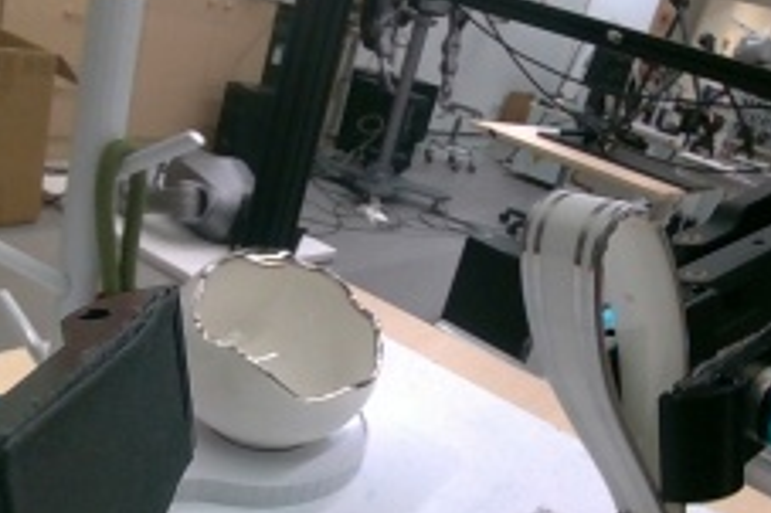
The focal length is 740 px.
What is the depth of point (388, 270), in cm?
282.4
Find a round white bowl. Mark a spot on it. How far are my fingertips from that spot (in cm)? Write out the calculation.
Where the fingertips would meet: at (502, 325), depth ≈ 11.2 cm
Round white bowl: at (283, 331), depth ≈ 51.0 cm
Ahead = object depth − fingertip depth = 51.0 − 11.2 = 39.8 cm
Right of the fingertips ≈ -11.3 cm
Down from the fingertips ≈ 2.8 cm
Straight-line distance = √(ahead² + right² + down²) = √(39.8² + (-11.3)² + 2.8²) = 41.5 cm
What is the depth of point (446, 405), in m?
0.620
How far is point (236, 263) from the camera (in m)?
0.461
